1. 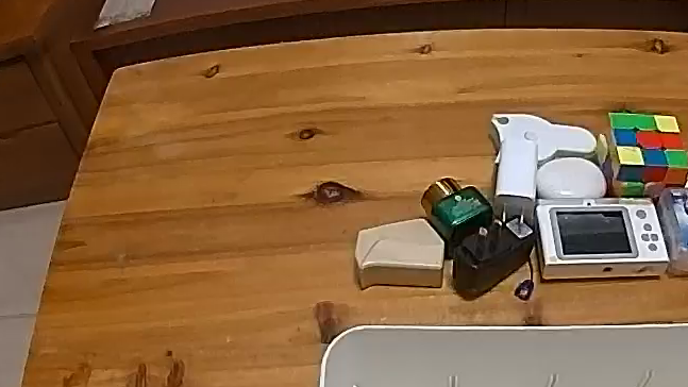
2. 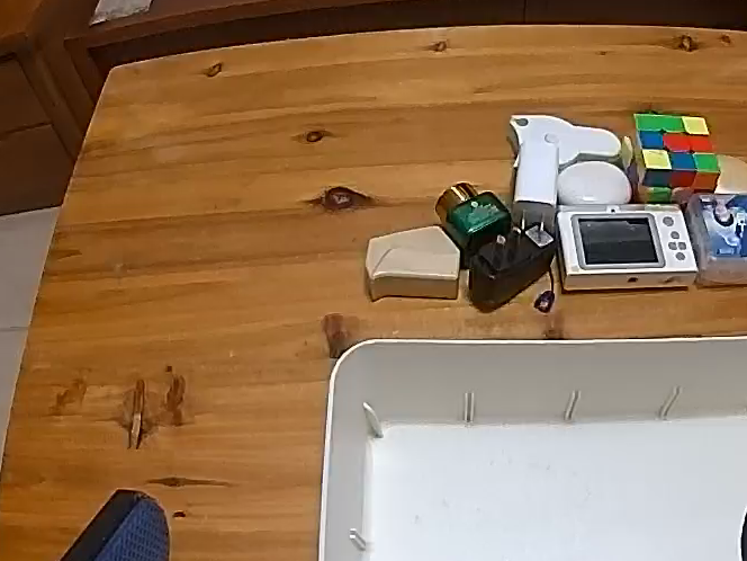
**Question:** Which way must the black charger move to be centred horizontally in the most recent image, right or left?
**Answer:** Left.

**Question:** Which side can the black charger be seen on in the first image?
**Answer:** Right.

